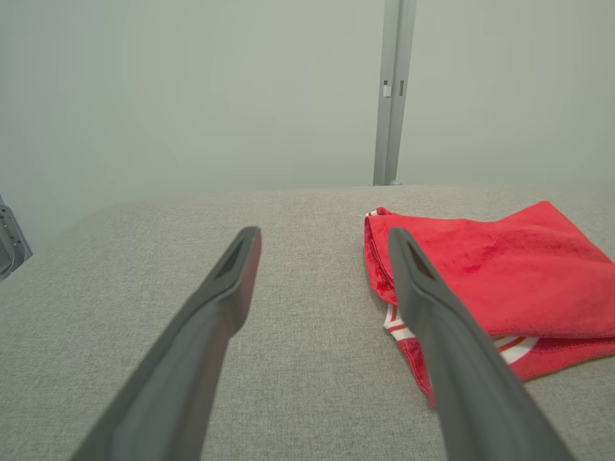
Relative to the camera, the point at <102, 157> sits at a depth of 80.7 centimeters.
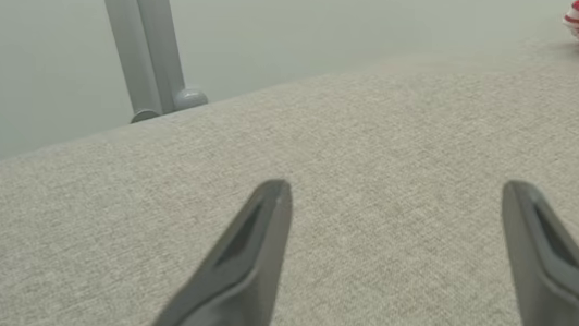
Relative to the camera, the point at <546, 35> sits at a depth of 41.1 centimeters.
